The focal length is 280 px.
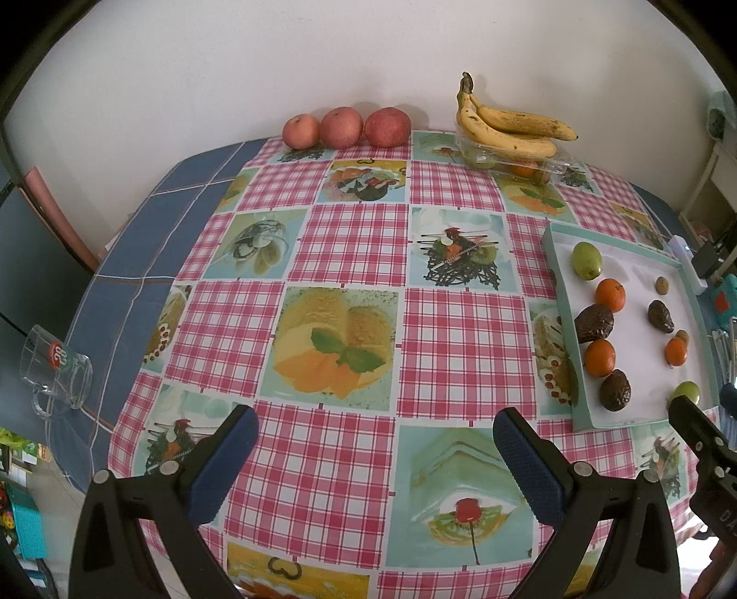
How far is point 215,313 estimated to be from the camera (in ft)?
0.887

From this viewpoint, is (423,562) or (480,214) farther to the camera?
(480,214)

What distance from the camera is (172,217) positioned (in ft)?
1.218

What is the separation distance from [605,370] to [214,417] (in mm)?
356

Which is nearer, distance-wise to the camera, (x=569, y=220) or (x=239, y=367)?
(x=239, y=367)

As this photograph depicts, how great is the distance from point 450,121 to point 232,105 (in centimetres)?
44.5

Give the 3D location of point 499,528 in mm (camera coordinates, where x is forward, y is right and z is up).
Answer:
(161, 98, -158)

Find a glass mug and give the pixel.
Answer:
(55, 369)

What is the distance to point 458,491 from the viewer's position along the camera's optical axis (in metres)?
0.181

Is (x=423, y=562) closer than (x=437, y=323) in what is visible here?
Yes

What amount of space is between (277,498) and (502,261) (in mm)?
313

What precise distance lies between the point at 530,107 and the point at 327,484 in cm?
63.0

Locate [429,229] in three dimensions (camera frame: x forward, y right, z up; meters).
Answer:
(0.304, 0.064, 0.108)

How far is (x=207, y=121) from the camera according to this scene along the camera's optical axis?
16.82 inches

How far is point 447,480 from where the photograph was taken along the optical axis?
186mm

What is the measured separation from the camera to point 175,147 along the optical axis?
0.471 m

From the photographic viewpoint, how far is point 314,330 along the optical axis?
0.834 feet

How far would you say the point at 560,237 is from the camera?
0.905 feet
